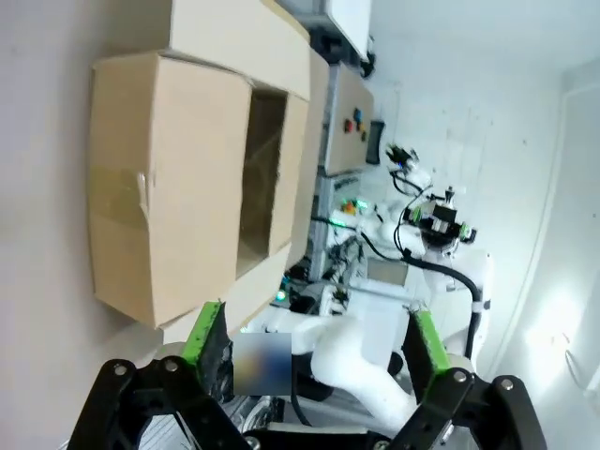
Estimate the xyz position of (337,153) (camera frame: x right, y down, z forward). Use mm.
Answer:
(198, -414, 1800)

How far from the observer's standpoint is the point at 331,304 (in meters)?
2.02

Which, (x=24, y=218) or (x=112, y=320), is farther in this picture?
(x=112, y=320)

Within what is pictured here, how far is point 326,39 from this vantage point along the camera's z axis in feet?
8.79

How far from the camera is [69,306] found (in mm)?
303

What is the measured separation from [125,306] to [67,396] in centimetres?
15.1

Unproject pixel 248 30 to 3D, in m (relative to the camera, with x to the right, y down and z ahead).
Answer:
(-0.058, -0.226, 0.336)

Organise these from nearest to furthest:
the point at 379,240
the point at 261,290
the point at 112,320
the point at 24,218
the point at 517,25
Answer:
the point at 24,218
the point at 112,320
the point at 261,290
the point at 379,240
the point at 517,25

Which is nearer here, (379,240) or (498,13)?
(379,240)

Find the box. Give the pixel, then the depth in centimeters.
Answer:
(168,187), 28.0 centimeters

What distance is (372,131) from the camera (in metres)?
2.88

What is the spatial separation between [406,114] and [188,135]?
301.4cm

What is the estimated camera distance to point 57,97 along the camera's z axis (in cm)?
23.9

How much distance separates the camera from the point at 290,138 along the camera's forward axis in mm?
502

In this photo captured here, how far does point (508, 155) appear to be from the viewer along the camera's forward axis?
107.84 inches

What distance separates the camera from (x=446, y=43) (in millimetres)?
2572

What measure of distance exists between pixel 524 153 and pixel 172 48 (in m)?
3.36

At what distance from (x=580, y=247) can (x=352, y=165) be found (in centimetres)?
202.8
